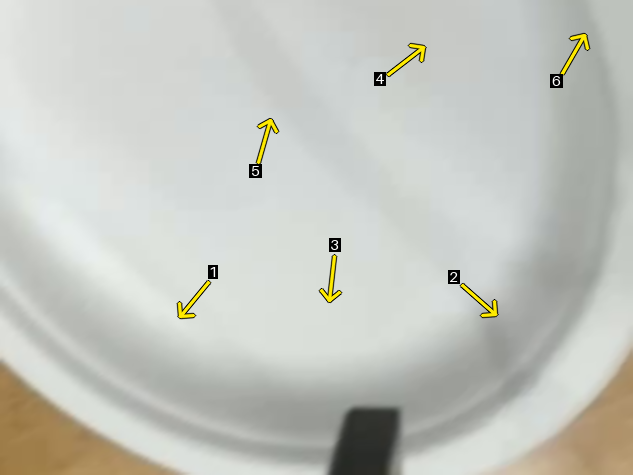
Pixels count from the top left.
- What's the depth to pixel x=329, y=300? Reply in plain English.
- Seen from the camera, pixel x=329, y=300 lies at a depth of 0.224 m.
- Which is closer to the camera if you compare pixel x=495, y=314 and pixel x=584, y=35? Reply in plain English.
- Comparing how far pixel x=495, y=314 and pixel x=584, y=35 are from the camera, the nearer is pixel x=584, y=35.
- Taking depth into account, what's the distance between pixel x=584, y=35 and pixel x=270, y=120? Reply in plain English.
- The vector from pixel x=584, y=35 to pixel x=270, y=120 has a length of 0.061 m.
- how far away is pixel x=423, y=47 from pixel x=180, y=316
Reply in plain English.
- The straight-line distance between pixel x=180, y=316 and pixel x=423, y=47 is 0.076 m.
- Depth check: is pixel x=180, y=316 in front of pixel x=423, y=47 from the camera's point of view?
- No.
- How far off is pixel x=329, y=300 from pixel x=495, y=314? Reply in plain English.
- The real-world distance between pixel x=495, y=314 and pixel x=329, y=300 is approximately 0.034 m.
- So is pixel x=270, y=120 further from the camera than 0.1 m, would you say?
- Yes.
